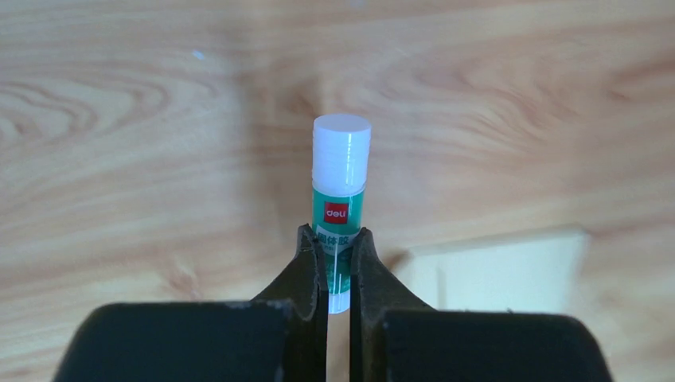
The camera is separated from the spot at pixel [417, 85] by fifteen centimetres.
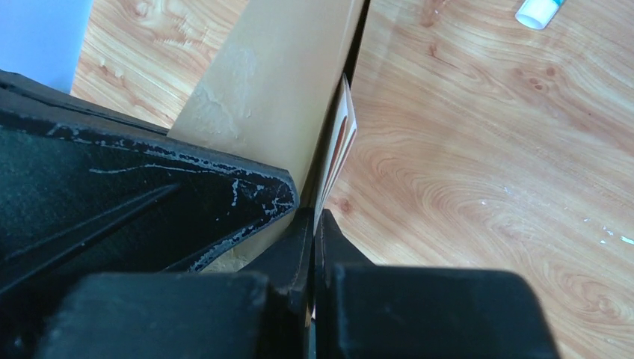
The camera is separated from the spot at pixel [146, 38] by thirty-three centimetres.
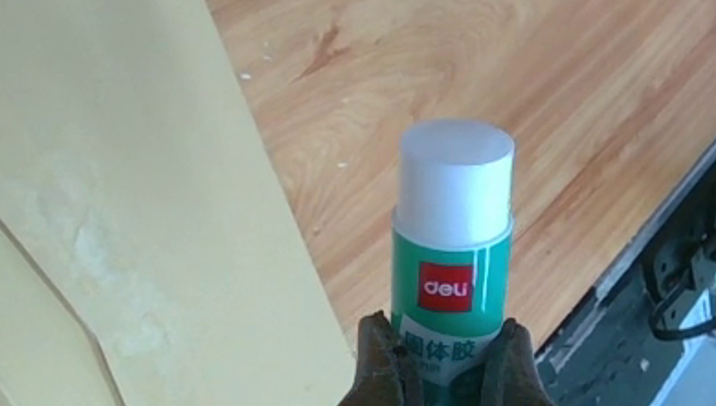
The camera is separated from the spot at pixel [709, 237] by fifty-two centimetres.
